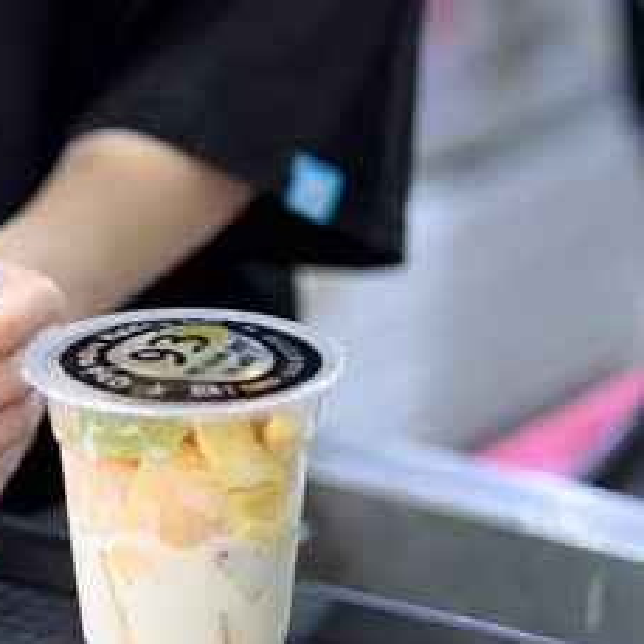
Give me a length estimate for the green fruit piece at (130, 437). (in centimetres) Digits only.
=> 3.1
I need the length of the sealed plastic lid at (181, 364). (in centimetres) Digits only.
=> 9.8
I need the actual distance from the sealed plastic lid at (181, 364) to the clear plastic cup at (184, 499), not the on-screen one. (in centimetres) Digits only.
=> 4.2
